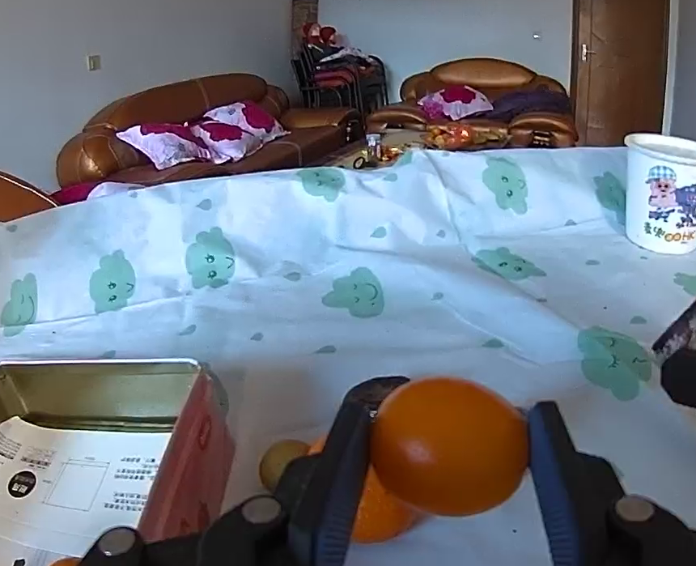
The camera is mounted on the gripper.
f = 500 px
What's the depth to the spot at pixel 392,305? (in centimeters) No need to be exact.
Approximately 34cm
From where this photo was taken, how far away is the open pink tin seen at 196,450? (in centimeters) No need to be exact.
Approximately 19cm
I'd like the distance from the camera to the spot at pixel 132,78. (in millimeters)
Approximately 2788mm
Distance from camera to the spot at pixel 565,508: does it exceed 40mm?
Yes
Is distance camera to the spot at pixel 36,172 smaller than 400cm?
Yes
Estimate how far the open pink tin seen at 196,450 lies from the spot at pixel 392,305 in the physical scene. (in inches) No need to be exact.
Approximately 7in
